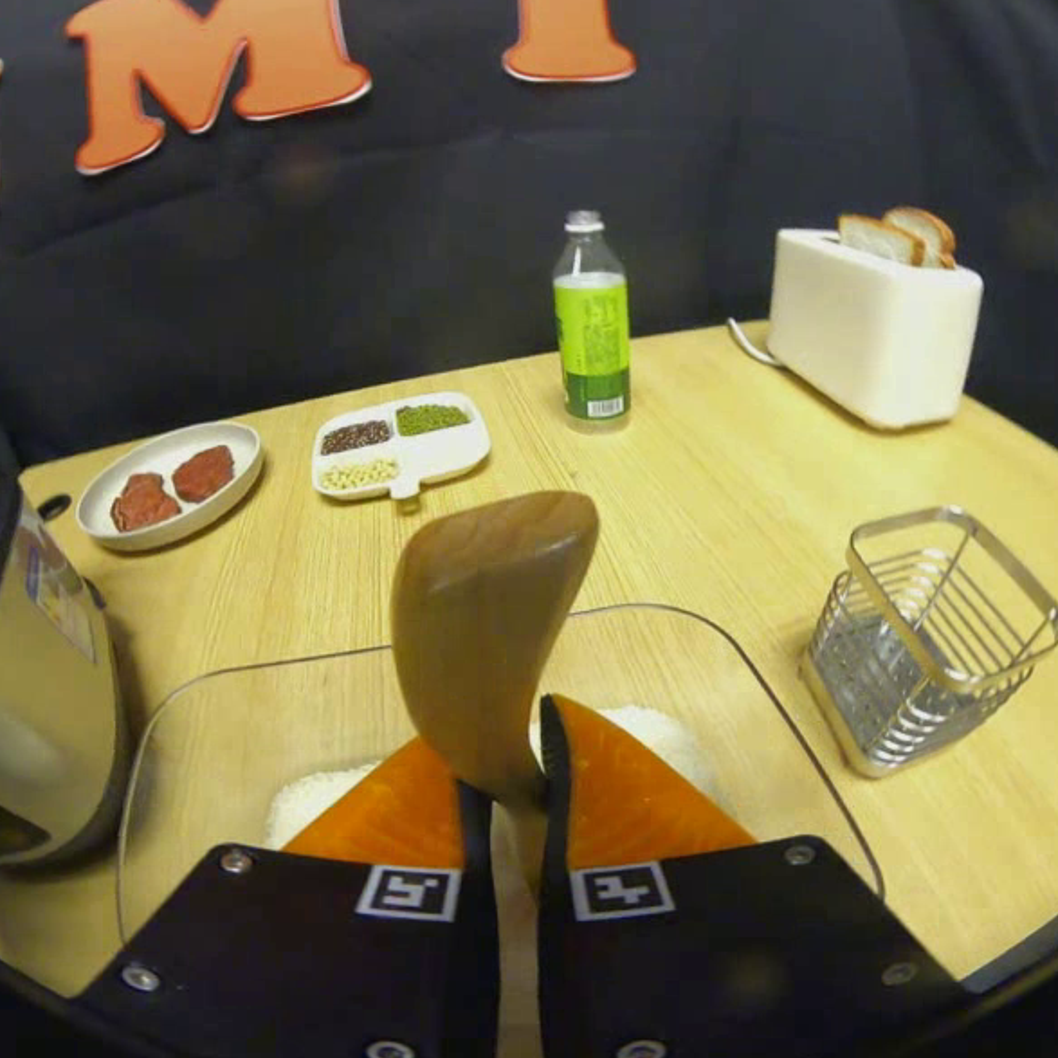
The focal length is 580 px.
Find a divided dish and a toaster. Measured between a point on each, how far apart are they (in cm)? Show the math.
Divided dish: pixel (401, 447), depth ~ 50.3 cm
Toaster: pixel (871, 321), depth ~ 39.7 cm
Difference across the image ~ 41.0 cm
Depth difference = 50.3 - 39.7 = 10.6 cm
Total distance = sqrt(difference across the image**2 + depth difference**2) = sqrt(41.0**2 + 10.6**2) = 42.3 cm
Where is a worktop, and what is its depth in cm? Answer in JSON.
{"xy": [723, 483], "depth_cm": 40.9}
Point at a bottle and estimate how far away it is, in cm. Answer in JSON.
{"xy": [592, 321], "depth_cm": 44.2}
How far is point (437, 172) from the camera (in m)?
0.571
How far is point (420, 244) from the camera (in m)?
0.620
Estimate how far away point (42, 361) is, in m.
0.596
